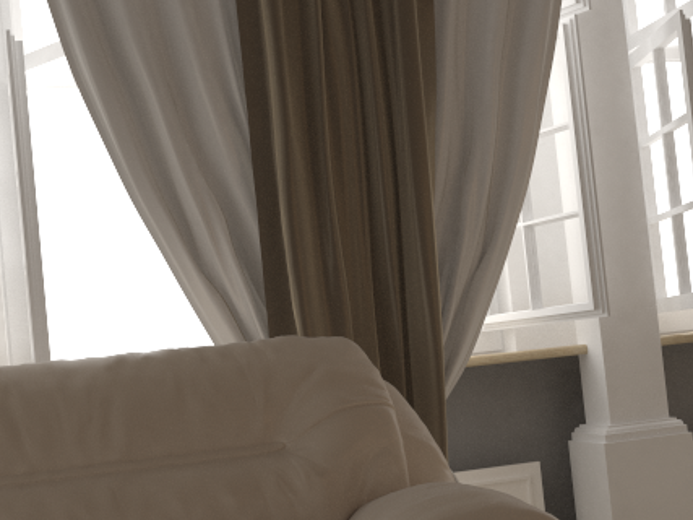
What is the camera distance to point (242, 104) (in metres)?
3.87

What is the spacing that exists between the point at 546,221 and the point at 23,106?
1.60m

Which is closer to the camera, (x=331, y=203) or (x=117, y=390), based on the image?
(x=117, y=390)

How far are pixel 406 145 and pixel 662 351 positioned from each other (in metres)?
1.49

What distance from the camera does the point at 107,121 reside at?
3.79 m

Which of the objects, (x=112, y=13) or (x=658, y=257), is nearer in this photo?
(x=112, y=13)

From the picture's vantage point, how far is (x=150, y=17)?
12.7 feet

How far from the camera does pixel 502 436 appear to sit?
4710 mm

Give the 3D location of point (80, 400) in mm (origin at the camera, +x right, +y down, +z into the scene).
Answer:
(-544, 289, 3010)

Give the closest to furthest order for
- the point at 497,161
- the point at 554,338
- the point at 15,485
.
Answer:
the point at 15,485
the point at 497,161
the point at 554,338

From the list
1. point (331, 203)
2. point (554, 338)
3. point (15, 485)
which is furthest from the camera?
point (554, 338)

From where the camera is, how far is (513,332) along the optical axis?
4.75 metres

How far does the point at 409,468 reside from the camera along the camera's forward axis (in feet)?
10.3

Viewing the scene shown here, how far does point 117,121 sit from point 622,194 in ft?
5.32

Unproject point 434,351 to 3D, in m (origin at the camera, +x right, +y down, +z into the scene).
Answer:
(0.23, 0.24, 3.81)

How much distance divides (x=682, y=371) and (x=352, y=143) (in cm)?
165

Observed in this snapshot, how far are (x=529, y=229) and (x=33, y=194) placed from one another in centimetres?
155

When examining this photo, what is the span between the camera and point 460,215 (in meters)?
3.99

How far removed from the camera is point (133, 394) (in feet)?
9.96

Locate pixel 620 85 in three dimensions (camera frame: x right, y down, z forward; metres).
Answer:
(0.87, -0.55, 4.52)

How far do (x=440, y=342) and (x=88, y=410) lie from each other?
1132mm

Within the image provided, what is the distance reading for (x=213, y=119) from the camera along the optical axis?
3842 mm
